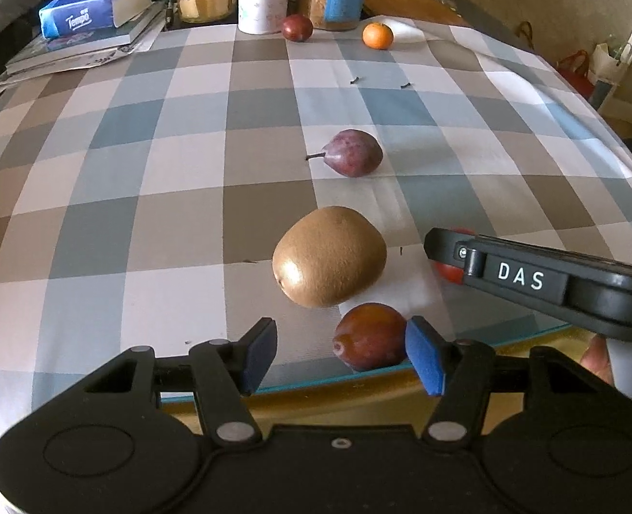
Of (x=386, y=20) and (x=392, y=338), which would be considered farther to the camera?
(x=386, y=20)

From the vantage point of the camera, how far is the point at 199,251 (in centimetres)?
22.0

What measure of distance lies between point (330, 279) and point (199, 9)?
45.0cm

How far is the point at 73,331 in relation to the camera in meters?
0.18

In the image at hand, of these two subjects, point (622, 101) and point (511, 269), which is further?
point (622, 101)

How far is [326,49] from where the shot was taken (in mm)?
384

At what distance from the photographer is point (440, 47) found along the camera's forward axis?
0.41 m

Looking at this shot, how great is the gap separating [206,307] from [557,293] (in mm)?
175

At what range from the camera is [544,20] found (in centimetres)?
136.7

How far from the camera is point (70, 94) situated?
314 mm

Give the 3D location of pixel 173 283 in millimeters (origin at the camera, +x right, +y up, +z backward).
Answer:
(-87, -16, -206)

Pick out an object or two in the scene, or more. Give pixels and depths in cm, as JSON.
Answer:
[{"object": "thin stem", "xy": [315, 155], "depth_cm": 27.4}, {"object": "small orange mandarin", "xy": [377, 36], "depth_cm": 37.9}, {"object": "dark red round fruit", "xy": [297, 27], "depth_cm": 36.7}, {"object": "fuzzy brown oval kiwi", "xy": [329, 258], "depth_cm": 17.2}, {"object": "small glossy reddish-brown plum-like fruit", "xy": [369, 337], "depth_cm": 16.5}]

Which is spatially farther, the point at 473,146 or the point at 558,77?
the point at 558,77

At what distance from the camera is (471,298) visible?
0.21 m

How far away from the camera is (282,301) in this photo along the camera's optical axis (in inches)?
8.12

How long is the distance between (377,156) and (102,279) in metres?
0.20

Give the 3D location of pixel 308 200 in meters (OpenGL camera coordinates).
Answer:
(-0.005, 0.039, -0.249)

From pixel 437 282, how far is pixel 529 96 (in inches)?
13.36
